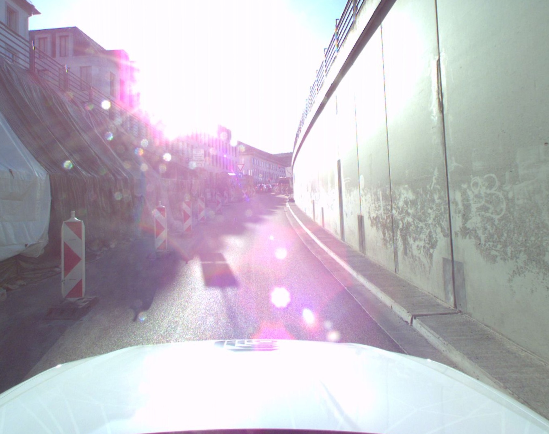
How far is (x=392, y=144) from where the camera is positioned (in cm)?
652

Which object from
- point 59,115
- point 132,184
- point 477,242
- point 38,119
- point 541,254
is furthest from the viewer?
point 132,184

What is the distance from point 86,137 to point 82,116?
1012 mm

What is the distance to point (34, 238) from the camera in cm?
641

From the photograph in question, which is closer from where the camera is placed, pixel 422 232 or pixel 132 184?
pixel 422 232

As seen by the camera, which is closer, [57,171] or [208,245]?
[57,171]

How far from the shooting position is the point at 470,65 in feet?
13.6

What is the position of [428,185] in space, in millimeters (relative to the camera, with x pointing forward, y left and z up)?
(5315, -1971, 423)

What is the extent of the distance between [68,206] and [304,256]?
5324mm

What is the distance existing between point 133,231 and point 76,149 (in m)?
3.05

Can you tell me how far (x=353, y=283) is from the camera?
22.1 feet

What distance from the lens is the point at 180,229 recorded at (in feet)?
47.0

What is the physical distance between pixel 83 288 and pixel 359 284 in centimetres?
416

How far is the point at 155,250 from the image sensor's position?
9.41 metres

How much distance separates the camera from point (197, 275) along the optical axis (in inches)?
280

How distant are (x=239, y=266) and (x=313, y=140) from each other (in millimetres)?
8952

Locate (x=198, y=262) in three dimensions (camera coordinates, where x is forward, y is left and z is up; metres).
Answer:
(8.59, 1.70, -0.96)

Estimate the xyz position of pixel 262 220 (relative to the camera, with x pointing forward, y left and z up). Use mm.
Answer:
(18559, 662, -110)

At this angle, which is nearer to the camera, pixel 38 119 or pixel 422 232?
pixel 422 232

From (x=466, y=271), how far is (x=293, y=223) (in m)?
12.2

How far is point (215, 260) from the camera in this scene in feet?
28.6

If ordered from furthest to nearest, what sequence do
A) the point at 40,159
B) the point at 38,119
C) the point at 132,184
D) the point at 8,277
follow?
the point at 132,184 → the point at 38,119 → the point at 40,159 → the point at 8,277

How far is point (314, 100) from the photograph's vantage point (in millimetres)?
13947
